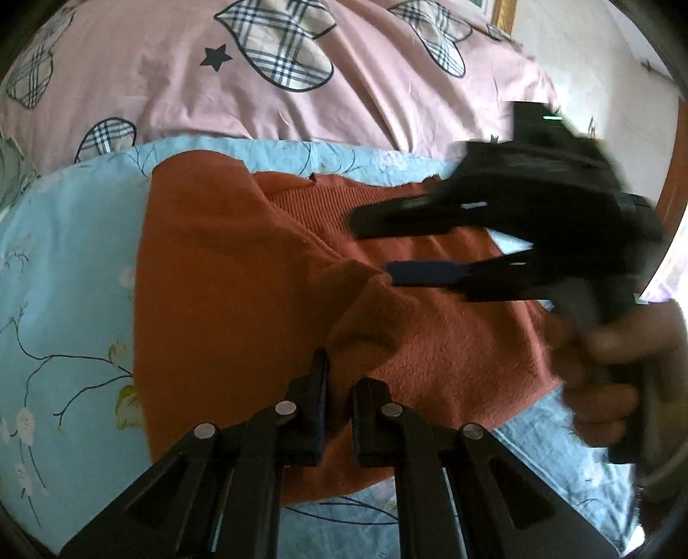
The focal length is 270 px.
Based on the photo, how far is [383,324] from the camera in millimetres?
106

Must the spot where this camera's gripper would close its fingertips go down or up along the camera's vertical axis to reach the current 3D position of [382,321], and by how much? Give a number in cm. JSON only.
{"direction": "up", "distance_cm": 2.2}

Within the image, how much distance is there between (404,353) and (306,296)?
2.75 inches

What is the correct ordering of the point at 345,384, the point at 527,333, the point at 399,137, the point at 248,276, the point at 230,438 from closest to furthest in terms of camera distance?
the point at 230,438 → the point at 345,384 → the point at 248,276 → the point at 527,333 → the point at 399,137

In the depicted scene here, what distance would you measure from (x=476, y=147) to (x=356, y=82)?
0.357 meters

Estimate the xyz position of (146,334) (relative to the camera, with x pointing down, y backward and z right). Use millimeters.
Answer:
(26, -124, -111)

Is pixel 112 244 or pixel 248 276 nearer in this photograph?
pixel 248 276

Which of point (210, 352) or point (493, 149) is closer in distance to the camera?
point (493, 149)

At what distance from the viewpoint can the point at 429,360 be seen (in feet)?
0.513

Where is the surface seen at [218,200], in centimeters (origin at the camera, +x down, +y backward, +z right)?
(-6.2, -16.5, -8.4)

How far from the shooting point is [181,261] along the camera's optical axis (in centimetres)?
14.6

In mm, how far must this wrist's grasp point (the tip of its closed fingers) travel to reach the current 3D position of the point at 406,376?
46

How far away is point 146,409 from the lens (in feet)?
0.335

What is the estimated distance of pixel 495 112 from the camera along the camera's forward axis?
406 mm

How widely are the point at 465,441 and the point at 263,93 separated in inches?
16.85

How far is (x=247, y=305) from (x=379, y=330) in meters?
0.072

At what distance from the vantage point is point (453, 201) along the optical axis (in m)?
0.096

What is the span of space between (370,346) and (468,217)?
0.221 feet

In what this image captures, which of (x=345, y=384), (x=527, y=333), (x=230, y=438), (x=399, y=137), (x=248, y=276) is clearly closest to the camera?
(x=230, y=438)

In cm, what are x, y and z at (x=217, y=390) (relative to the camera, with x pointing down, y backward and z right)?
(5.0, -11.5, -6.0)

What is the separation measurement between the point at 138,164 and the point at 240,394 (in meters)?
0.341

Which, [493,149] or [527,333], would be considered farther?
[527,333]

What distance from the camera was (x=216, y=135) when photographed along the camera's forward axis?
32.1 cm

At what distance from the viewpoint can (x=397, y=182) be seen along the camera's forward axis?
368 millimetres

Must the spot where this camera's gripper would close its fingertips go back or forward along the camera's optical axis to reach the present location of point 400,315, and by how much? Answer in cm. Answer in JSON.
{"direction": "back", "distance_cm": 2.5}

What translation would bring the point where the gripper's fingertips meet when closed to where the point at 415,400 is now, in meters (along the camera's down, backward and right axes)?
(0.029, -0.009, 0.044)

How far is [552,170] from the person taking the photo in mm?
68
